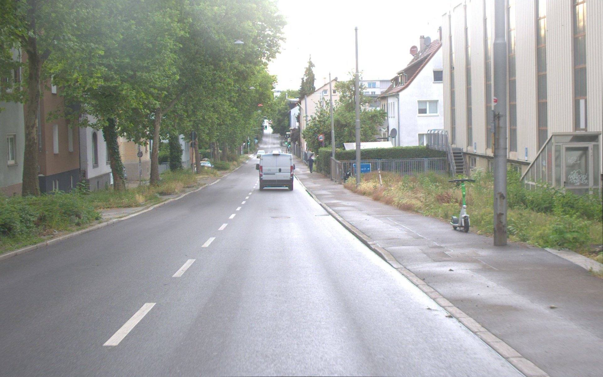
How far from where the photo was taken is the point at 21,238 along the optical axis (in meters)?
20.9

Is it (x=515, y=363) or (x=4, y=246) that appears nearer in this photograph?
(x=515, y=363)

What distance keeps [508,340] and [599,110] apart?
102ft

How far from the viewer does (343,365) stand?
8.52 m

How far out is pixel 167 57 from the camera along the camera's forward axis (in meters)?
41.6

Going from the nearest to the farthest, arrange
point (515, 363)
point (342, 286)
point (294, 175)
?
point (515, 363), point (342, 286), point (294, 175)

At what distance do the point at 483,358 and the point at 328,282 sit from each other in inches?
236

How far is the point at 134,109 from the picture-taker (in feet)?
155

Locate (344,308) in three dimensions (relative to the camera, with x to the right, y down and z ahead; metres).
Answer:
(0.50, 1.36, 11.91)

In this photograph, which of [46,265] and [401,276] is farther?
[46,265]

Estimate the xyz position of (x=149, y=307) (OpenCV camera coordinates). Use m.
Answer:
(-1.67, 1.36, 12.02)

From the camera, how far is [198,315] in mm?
11495

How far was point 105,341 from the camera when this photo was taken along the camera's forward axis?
9.64 metres

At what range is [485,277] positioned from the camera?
573 inches

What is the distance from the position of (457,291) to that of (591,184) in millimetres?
21473

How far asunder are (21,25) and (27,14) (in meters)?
0.74

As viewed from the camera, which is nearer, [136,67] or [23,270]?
[23,270]

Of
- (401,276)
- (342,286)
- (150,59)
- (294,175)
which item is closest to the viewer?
(342,286)

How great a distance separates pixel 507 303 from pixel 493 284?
199cm

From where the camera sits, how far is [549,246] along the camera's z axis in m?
18.5

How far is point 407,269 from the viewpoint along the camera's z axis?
54.0 feet

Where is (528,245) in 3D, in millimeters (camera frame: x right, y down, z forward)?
(3994, 1056, 18806)

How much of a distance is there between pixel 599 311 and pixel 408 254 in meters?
7.48
